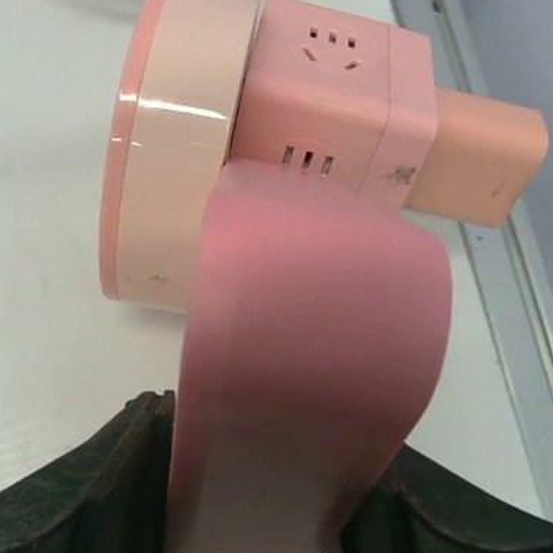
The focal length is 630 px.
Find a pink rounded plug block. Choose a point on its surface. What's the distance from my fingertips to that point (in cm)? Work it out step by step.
Where the fingertips would meet: pixel (242, 404), depth ≈ 14.9 cm
Pink rounded plug block: pixel (321, 292), depth ≈ 7.7 cm
Ahead = object depth − fingertip depth = 7.7 − 14.9 = -7.2 cm
Right of the fingertips ≈ 1.1 cm
Down from the fingertips ≈ -2.2 cm
Straight-line distance = √(ahead² + right² + down²) = √((-7.2)² + 1.1² + (-2.2)²) = 7.6 cm
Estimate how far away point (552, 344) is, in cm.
29.0
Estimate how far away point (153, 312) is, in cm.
23.7
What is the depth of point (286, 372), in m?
0.078
